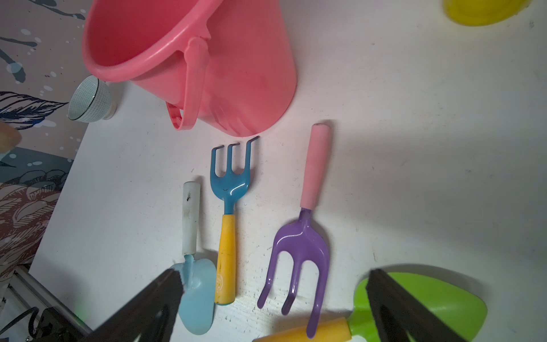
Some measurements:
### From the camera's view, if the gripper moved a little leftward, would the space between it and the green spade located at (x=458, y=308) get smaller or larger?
larger

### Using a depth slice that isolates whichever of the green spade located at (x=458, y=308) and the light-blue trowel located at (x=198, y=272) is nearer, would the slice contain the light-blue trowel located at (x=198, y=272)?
no

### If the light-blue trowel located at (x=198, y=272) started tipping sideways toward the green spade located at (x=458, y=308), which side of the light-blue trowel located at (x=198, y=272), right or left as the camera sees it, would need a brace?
right

